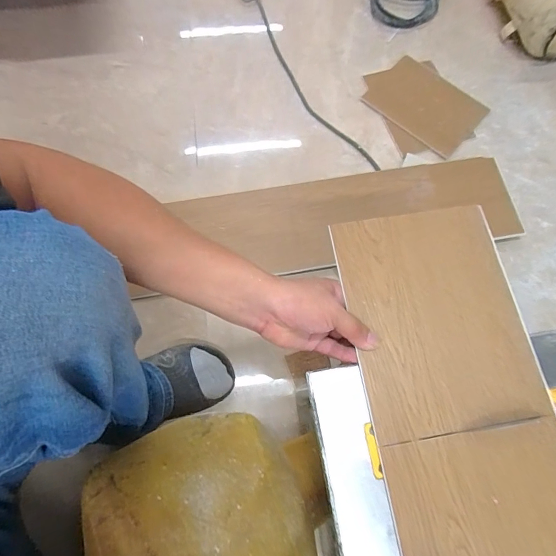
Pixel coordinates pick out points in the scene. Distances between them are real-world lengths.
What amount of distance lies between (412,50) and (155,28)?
640mm

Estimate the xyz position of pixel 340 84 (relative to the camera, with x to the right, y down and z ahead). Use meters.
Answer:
(0.150, -0.466, 0.898)

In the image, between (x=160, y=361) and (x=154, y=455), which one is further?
(x=160, y=361)

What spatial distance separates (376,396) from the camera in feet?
1.228

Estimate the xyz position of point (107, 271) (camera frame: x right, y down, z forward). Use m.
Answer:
(-0.108, -0.004, 0.237)

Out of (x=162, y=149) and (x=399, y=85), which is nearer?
(x=162, y=149)

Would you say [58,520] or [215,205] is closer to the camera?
[58,520]

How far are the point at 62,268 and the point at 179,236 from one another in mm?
161

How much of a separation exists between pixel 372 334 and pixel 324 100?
2.291ft

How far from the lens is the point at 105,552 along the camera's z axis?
37.0 cm

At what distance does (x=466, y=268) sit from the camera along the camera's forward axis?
1.392 feet

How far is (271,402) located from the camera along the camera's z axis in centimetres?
64.4

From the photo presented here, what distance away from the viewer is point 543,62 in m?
0.956

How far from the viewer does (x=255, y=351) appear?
2.222ft

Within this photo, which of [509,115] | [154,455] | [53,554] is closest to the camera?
[154,455]

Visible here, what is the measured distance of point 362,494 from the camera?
350mm

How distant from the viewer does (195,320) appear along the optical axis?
68.9cm

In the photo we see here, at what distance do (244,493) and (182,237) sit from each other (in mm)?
273

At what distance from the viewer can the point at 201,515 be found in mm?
371

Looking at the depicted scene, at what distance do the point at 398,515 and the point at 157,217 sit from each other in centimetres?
36.0

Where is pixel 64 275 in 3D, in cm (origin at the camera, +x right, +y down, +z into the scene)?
(-11.8, -0.1, 20.7)

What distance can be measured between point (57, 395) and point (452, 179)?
0.793m

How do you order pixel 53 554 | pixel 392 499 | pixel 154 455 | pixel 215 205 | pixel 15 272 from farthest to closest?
pixel 215 205, pixel 53 554, pixel 154 455, pixel 392 499, pixel 15 272
